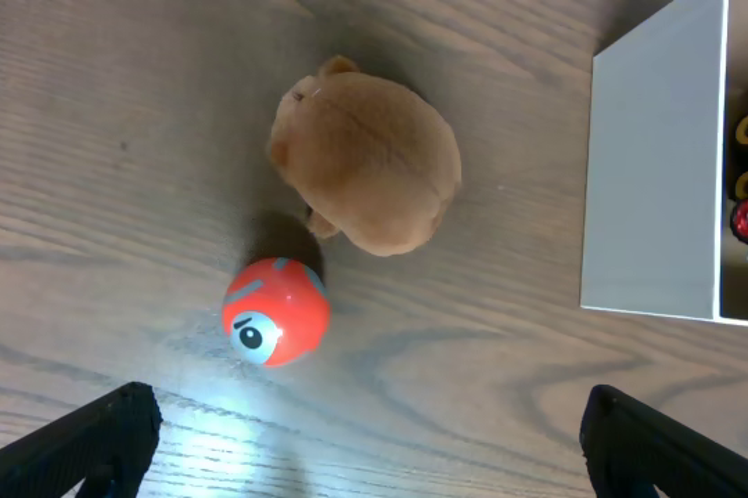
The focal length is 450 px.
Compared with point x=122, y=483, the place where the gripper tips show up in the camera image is higher.
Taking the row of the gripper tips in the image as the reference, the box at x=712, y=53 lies above it.
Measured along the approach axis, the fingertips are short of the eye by 11.2cm.
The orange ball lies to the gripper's left.
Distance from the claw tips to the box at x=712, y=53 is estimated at 26.0cm.
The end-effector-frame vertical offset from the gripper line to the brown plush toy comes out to 2.0cm up.
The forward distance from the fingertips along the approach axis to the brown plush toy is 14.5cm.
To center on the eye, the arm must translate left.
